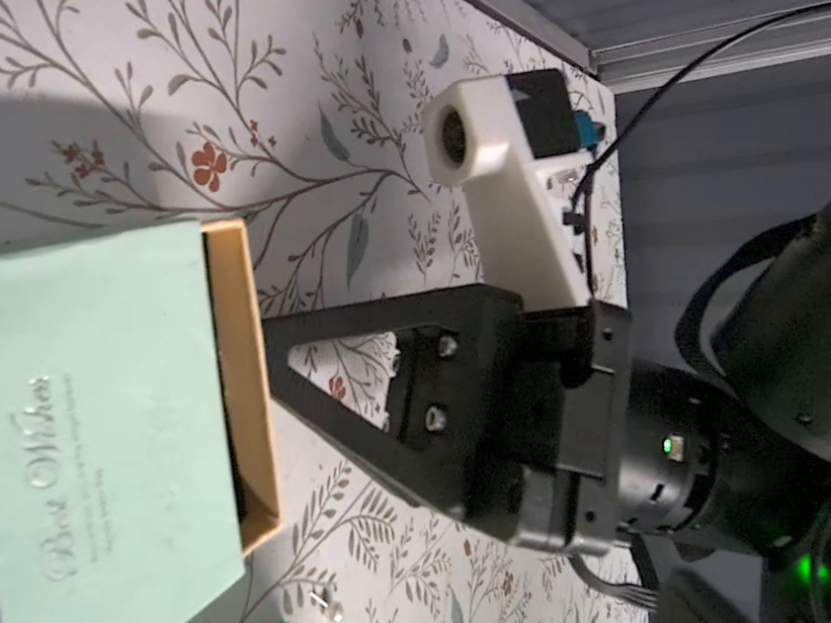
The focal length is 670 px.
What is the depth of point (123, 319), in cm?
15.4
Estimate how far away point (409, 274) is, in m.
0.330
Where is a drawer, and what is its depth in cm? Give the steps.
Location: (246, 378)
Endpoints: (224, 220), (265, 541)
Span in pixels = sqrt((265 - 224)^2 + (541 - 220)^2) = 324 px
Actual span: about 8.6 cm
Depth = focal length * actual span / span in pixels = 670 * 8.6 / 324 = 17.8 cm
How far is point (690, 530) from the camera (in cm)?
21.9
